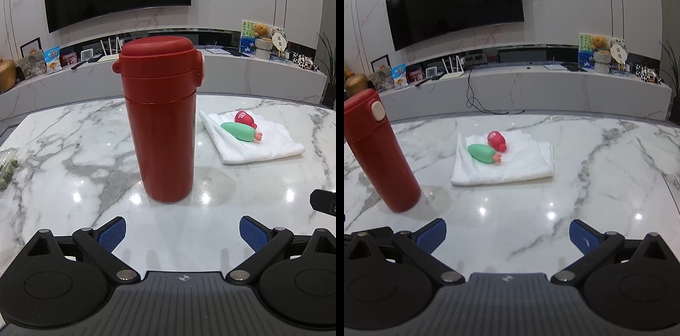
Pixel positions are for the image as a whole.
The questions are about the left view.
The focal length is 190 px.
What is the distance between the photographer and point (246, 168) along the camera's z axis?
26.6 cm

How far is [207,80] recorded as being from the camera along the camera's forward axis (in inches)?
52.00

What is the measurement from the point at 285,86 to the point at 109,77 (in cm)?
139.6

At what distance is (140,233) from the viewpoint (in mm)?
208

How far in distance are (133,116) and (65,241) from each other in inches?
4.35

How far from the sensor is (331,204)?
11.0 centimetres

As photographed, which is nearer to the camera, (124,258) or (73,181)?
(124,258)

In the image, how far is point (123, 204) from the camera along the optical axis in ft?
0.777

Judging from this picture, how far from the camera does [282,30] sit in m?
1.090

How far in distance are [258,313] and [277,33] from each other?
5.804ft

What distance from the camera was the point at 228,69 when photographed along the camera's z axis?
123.6 cm

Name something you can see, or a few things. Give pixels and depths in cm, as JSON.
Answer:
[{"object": "tall red flask", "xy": [163, 129], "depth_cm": 15.9}, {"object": "marble table", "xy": [66, 168], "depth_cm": 29.3}]

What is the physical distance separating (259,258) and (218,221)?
5.87 inches

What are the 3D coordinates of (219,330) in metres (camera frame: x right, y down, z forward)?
(0.012, 0.041, 0.035)

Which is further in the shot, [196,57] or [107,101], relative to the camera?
[107,101]

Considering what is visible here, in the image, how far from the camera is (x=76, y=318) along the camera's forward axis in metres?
0.037

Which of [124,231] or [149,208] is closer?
[124,231]

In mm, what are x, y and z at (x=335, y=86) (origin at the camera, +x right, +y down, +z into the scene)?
(1500, -769, 1142)
